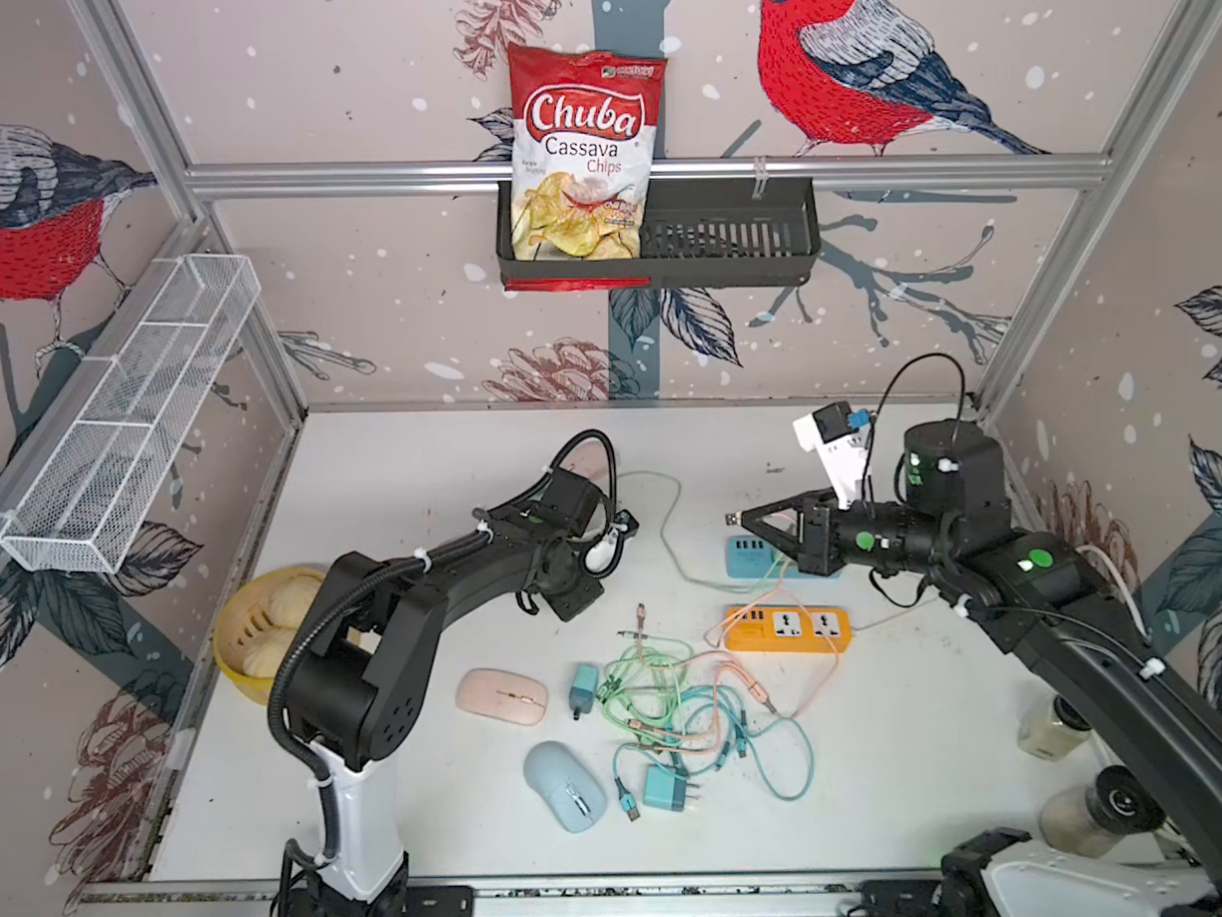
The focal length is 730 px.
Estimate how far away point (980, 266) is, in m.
1.080
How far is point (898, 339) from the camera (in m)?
1.197
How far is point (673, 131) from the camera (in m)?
0.935
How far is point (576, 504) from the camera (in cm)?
79.9
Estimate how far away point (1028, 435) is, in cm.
116.8
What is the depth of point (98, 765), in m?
0.807
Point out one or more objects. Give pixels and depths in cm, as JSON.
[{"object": "flat pink wireless mouse", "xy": [487, 692], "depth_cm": 89.7}, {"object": "teal multi-head charging cable", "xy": [676, 746], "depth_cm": 85.5}, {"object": "Chuba cassava chips bag", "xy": [584, 126], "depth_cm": 84.5}, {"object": "aluminium back crossbar", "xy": [653, 169], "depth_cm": 88.8}, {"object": "clear shaker bottle black cap", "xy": [1054, 730], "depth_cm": 81.2}]
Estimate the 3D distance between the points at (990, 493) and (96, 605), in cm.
90.8
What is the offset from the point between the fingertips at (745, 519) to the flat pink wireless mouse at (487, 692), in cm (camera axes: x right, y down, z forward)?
-28.2, 22.7, 18.7
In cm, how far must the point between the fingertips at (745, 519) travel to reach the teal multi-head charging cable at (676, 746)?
31.8
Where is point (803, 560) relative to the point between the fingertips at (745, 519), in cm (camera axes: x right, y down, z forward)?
3.5, 3.0, -7.9
